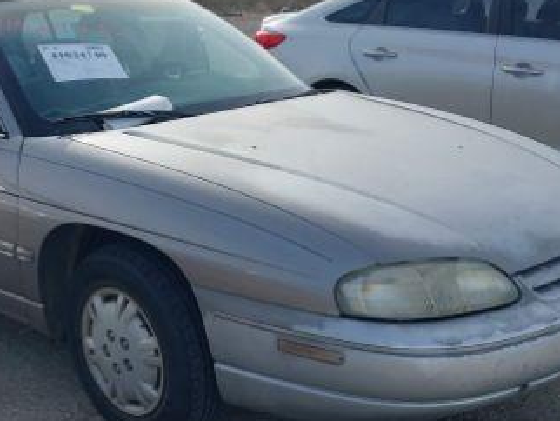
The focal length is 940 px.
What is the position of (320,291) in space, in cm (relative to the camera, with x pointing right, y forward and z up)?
(11, 264, -23)

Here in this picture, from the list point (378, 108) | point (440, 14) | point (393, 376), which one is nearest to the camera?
point (393, 376)

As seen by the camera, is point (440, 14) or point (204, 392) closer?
point (204, 392)

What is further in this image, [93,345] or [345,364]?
[93,345]

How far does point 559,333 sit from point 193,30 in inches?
87.3

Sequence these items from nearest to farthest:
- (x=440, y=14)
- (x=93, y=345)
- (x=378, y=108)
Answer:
1. (x=93, y=345)
2. (x=378, y=108)
3. (x=440, y=14)

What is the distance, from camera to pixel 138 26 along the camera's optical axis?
402cm

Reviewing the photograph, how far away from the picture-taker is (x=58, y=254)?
11.1ft

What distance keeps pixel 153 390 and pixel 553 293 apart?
131 centimetres

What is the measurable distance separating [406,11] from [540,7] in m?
0.93

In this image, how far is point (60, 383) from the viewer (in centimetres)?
373

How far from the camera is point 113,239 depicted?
322 centimetres

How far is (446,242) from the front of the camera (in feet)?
9.04

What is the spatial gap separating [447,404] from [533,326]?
0.34 metres

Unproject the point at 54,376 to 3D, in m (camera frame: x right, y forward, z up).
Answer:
(-0.93, 3.79, -0.69)

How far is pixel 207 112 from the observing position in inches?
146

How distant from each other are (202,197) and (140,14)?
150 cm

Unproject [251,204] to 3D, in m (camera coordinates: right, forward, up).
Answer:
(-0.09, 2.83, 0.02)

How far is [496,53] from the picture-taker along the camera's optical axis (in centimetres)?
617

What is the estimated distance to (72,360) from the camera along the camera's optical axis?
3716 millimetres

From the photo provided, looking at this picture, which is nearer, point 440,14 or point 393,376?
point 393,376

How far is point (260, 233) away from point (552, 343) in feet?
2.96

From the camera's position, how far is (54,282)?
11.3 feet
